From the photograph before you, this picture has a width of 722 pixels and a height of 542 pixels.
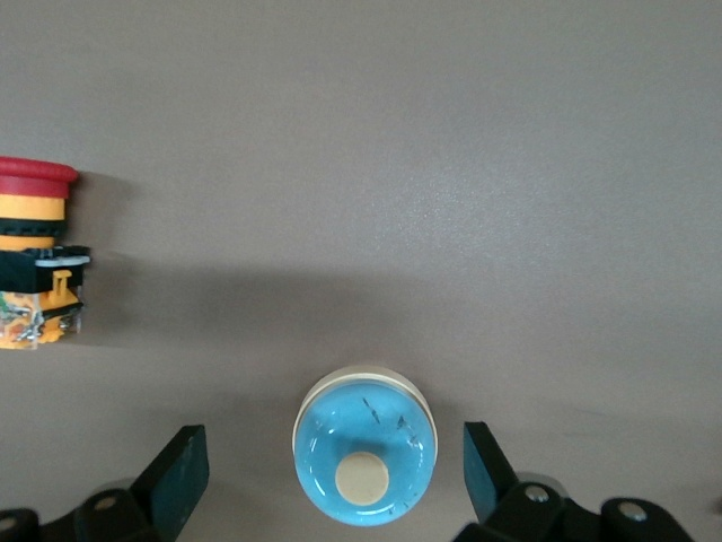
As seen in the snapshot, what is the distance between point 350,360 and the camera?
0.198 meters

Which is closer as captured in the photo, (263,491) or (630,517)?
(630,517)

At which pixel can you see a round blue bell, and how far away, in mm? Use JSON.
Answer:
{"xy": [366, 445], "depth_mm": 165}

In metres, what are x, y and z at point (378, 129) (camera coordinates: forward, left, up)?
(0.193, -0.007, 0.063)

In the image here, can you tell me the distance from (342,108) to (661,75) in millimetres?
141

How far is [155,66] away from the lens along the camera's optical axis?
0.631 feet

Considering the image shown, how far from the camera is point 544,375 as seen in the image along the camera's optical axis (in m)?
0.198

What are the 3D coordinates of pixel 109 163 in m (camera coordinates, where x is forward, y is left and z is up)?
(0.195, 0.114, 0.049)

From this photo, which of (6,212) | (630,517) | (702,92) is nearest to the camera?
(630,517)

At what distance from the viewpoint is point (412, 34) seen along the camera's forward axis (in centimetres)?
19.1

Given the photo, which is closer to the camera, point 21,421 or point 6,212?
point 6,212

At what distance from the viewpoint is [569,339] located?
19.7 cm

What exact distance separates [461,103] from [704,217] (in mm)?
120

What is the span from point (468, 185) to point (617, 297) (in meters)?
0.084

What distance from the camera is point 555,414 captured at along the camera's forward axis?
0.198 meters

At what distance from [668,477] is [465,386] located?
10.3 centimetres

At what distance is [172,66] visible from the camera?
0.192 metres

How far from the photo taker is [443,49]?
19.1 cm
